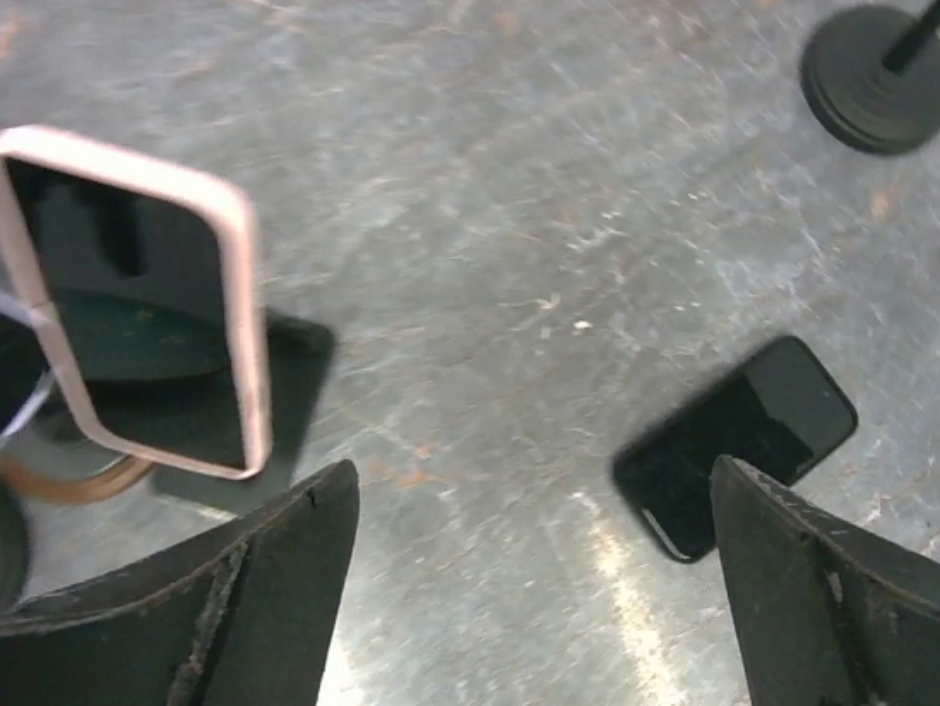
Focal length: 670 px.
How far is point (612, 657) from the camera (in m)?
0.378
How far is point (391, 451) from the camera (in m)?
0.382
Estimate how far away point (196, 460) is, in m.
0.295
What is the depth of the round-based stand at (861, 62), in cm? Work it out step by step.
Real size ≈ 10.8 cm
Edges: (823, 24), (933, 134)
Size in pixels = sqrt((933 - 823)^2 + (134 - 24)^2) = 156 px
Distance = focal length * real size / size in pixels = 670 * 10.8 / 156 = 46.4 cm
